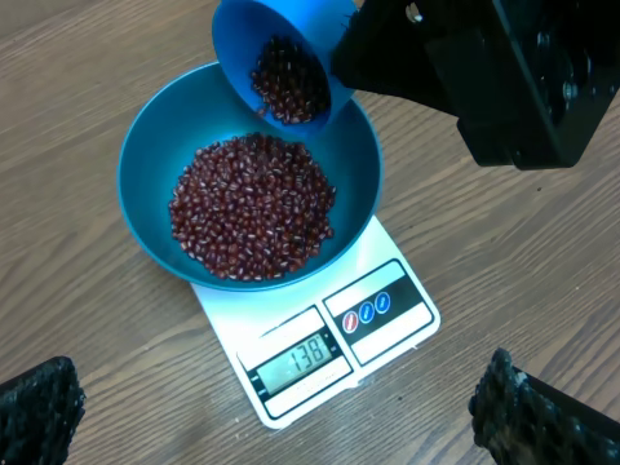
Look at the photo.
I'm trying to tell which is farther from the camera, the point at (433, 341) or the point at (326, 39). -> the point at (433, 341)
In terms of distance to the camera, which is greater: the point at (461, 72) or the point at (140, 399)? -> the point at (140, 399)
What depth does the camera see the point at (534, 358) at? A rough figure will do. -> ~327 mm
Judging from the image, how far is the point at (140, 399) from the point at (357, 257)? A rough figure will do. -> ~194 mm
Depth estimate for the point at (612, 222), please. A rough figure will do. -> ~372 mm
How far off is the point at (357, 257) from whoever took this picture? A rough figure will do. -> ~328 mm
